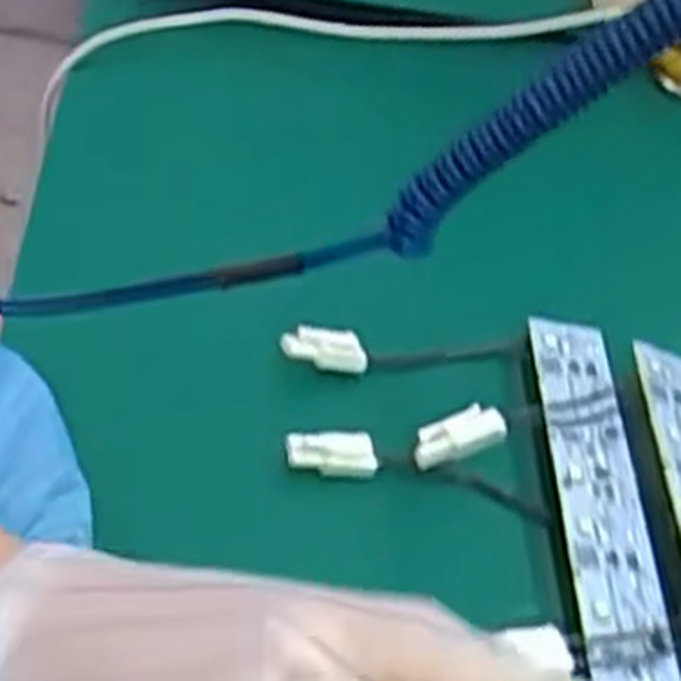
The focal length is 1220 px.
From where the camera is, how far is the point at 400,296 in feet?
1.819

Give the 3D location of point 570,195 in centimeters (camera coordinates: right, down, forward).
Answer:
(9.7, -6.3, 53.7)

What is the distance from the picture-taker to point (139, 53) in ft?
1.643

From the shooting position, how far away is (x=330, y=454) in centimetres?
36.3

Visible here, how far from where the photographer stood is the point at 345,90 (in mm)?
529

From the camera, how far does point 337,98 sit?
535 millimetres

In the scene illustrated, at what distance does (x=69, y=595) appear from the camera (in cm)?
21.6

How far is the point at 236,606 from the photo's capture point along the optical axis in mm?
209

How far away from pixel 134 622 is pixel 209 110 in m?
0.365

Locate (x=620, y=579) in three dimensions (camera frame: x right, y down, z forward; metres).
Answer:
(0.074, 0.063, 0.354)

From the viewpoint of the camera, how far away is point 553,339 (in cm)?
40.2

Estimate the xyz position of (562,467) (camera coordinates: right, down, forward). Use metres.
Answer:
(0.063, 0.035, 0.372)

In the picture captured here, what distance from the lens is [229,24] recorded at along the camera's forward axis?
1.612 feet
